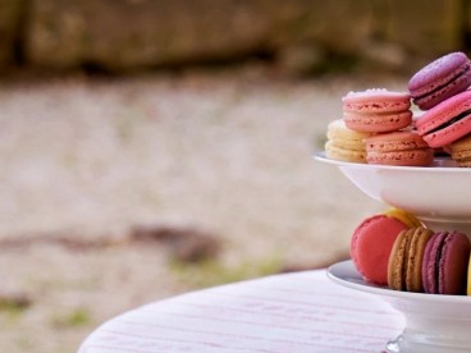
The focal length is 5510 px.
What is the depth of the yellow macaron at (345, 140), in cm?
368.1
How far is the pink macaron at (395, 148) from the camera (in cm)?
366.2
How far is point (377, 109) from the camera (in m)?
3.668
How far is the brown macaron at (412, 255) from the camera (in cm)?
366.1
